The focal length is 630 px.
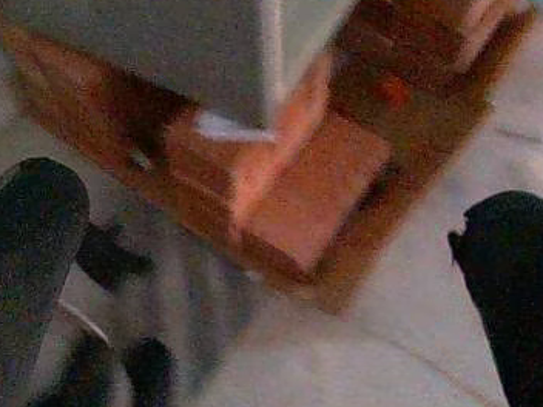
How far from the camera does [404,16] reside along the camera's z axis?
2.804ft

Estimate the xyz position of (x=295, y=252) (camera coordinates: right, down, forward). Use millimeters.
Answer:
(27, 58, 762)

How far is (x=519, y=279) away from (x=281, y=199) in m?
0.699

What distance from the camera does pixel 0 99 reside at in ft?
2.999

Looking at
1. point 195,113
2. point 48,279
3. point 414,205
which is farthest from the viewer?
point 414,205

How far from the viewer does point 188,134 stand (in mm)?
671

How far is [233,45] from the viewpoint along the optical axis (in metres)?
0.528

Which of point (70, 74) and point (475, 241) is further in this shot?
point (70, 74)

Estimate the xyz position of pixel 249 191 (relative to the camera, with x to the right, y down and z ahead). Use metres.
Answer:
(-0.028, -0.014, 0.744)

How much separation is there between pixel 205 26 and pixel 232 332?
405 mm

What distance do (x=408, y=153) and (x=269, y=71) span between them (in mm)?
378

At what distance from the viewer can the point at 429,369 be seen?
2.523 ft

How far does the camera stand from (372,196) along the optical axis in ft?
2.753

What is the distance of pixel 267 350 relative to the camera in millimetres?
775

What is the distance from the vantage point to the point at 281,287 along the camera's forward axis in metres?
0.802

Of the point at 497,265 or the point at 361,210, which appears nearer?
the point at 497,265

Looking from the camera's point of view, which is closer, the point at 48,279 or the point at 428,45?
the point at 48,279

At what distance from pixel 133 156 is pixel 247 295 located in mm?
239

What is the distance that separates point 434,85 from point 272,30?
479 millimetres

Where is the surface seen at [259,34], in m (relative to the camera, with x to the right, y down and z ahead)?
(-0.010, -0.134, 0.499)

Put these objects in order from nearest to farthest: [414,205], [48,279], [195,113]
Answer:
[48,279] → [195,113] → [414,205]

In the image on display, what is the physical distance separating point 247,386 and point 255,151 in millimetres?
283

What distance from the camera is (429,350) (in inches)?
30.64
